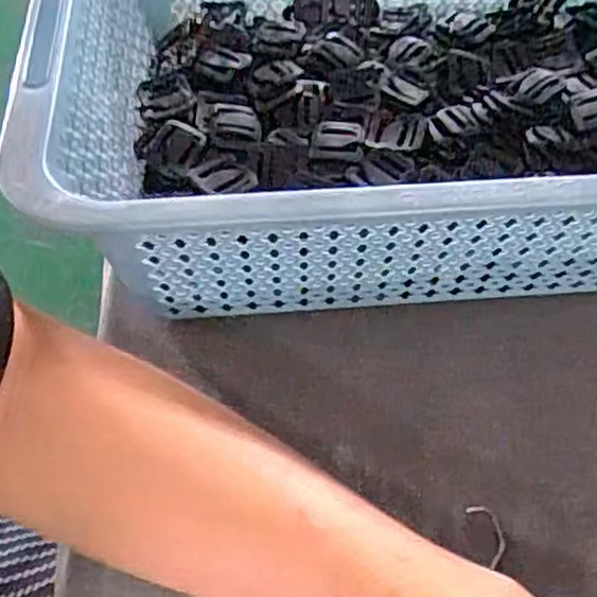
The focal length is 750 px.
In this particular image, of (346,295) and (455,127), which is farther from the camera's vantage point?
(455,127)

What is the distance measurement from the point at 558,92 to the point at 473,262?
6.31 inches

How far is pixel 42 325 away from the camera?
288 millimetres

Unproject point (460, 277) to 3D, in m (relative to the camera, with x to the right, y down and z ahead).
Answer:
(0.084, -0.011, 0.382)

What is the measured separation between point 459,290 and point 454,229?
66mm

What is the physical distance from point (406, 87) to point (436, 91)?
0.73 inches

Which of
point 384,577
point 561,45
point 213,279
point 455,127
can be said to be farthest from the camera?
point 561,45

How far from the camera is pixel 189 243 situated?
1.094 ft

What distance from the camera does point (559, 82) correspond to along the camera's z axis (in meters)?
0.465

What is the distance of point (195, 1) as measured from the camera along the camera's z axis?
0.511 m

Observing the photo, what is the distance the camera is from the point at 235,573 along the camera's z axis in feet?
0.844

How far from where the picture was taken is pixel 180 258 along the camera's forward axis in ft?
1.130

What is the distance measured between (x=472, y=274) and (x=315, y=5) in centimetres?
24.2

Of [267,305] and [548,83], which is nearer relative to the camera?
[267,305]

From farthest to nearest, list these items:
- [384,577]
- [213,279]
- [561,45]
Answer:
[561,45], [213,279], [384,577]

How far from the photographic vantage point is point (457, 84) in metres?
0.456

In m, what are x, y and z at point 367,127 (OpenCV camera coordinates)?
(0.042, -0.102, 0.447)

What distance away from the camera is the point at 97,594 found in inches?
13.30

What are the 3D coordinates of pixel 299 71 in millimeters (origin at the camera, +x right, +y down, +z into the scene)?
(2, -142, 474)

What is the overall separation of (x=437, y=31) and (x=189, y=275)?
0.262 m

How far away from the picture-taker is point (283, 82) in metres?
0.469

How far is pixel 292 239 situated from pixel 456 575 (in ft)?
0.520

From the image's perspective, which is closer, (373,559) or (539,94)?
(373,559)
